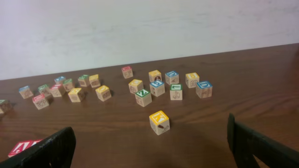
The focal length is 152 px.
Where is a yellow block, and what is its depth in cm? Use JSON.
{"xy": [158, 122], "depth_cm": 29.6}
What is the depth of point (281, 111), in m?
0.313
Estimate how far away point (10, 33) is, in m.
0.581
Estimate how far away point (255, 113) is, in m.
0.318
